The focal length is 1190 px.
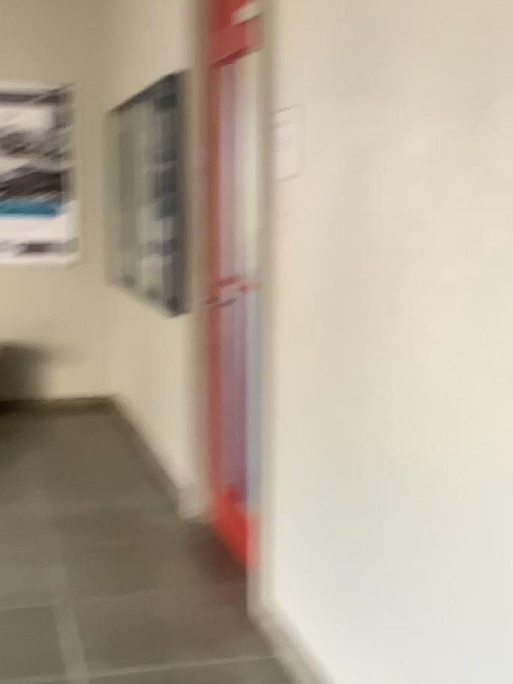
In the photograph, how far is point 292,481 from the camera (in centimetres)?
374

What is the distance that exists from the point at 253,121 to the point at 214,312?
0.91 meters

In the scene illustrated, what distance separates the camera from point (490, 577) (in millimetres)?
2318

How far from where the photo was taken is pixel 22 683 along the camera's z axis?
3.50 m

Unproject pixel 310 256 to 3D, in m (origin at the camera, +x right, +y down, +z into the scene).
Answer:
(0.16, -0.25, 3.52)

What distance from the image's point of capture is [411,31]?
2676 millimetres

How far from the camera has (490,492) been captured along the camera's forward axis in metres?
2.31

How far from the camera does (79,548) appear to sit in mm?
4752

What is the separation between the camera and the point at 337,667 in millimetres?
3244

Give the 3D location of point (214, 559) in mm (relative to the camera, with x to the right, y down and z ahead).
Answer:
(-163, 847, 4649)

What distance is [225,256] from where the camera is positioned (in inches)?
190

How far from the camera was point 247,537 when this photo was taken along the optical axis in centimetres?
453

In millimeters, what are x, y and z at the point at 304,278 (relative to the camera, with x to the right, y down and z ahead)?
(145, -191, 3596)
